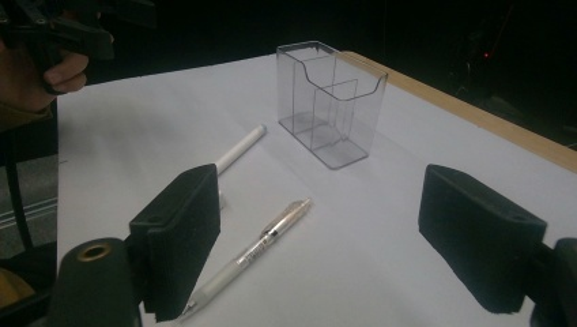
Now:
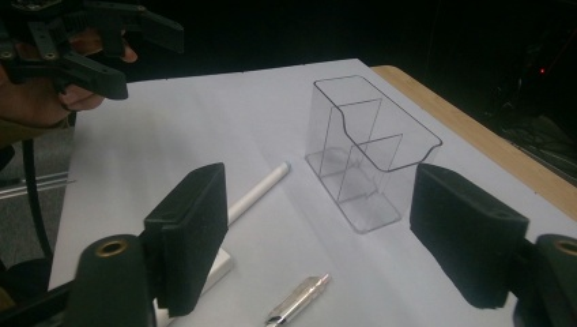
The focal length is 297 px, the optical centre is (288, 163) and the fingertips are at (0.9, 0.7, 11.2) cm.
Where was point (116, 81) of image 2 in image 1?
[103, 39]
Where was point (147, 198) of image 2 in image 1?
[140, 172]
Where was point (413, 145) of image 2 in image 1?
[367, 84]
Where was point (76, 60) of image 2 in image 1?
[66, 23]
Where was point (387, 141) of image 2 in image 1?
[346, 84]
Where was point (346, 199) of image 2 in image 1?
[318, 147]
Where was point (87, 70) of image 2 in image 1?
[76, 31]
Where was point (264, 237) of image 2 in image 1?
[250, 182]
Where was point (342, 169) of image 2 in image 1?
[312, 126]
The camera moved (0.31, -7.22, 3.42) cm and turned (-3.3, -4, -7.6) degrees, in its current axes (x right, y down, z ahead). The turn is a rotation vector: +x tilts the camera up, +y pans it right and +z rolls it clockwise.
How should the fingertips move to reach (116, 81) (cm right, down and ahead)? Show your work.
Same point in image 1: (103, 39)
Lens distortion: small
Without the rotation = (103, 39) rotated by (3.3, 4, 7.6) degrees = (145, 2)
Parallax in y = 2 − 81 = -79 px
Pixels from centre = 2 − 163 = -161 px
Depth = (focal length × move down − pixels from centre × move ahead) ÷ parallax = (297 × (-7.22) − (-161) × 3.42) ÷ (-79) = (-2144.34 − (-550.62)) ÷ (-79) = -1593.72 ÷ (-79) = 20.2 cm
Right of the camera ≈ -11.9 cm
Down from the camera ≈ -5.6 cm
Offset = (right, down, depth) − fingertips = (-11.9, -5.6, 20.2) − (0.9, 0.7, 11.2) = (-12.8, -6.3, 9.0) cm
Would closing now pinch that exact spot? no
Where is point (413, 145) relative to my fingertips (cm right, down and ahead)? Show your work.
Same point in image 1: (367, 84)
Lens distortion: small
Without the rotation = (367, 84) rotated by (3.3, 4, 7.6) degrees = (403, 76)
Parallax in y = 76 − 145 = -69 px
Pixels from centre = 76 − 163 = -87 px
Depth = (focal length × move down − pixels from centre × move ahead) ÷ parallax = (297 × (-7.22) − (-87) × 3.42) ÷ (-69) = (-2144.34 − (-297.54)) ÷ (-69) = -1846.8 ÷ (-69) = 26.8 cm
Right of the camera = (x − centre x) × depth ÷ focal length = (413 − 288) × 26.8 ÷ 297 = 11.3 cm
Down from the camera = (y − centre y) × depth ÷ focal length = (145 − 163) × 26.8 ÷ 297 = -1.6 cm
Offset = (right, down, depth) − fingertips = (11.3, -1.6, 26.8) − (0.9, 0.7, 11.2) = (10.4, -2.3, 15.6) cm
Would closing now pinch that exact spot? no
